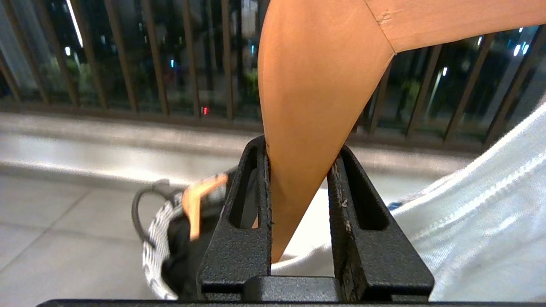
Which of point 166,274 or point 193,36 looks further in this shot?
point 193,36

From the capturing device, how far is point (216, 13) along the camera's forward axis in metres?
0.86

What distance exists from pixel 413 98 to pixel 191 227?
784 mm

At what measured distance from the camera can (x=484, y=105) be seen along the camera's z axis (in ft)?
2.91

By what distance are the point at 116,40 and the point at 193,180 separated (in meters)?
0.56

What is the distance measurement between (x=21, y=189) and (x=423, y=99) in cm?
160.7

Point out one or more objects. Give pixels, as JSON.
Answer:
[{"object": "tan wooden hanger", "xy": [315, 107]}]

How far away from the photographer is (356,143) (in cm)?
97.2

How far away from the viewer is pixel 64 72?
102.6 cm

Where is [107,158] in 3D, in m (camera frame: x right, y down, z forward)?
(-0.680, 0.014, 1.104)

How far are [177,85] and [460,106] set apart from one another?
3.155 feet

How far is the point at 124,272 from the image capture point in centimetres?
85.1

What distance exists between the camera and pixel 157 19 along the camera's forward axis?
0.89 m

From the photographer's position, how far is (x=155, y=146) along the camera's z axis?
3.284 ft

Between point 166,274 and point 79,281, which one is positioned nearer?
point 166,274

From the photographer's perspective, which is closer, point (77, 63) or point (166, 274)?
point (166, 274)

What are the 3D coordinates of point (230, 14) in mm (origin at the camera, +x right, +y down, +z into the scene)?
(-143, -436, 852)

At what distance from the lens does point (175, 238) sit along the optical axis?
0.62 meters
